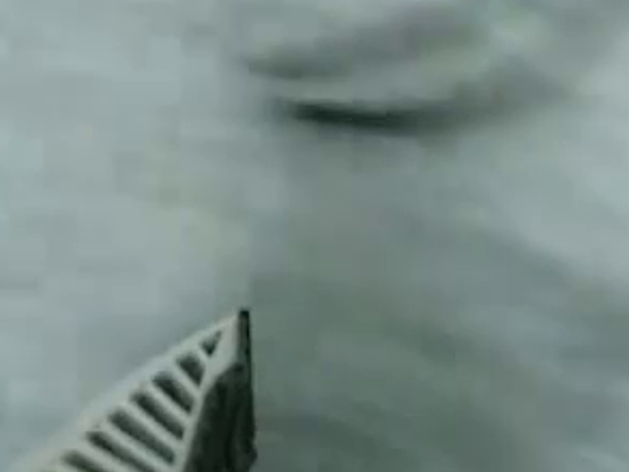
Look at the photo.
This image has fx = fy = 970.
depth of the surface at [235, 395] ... 0.114 m.
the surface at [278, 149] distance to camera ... 0.185 m.
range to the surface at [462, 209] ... 0.189 m.
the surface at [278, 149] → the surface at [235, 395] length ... 0.079 m.
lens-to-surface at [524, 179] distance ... 0.194 m.
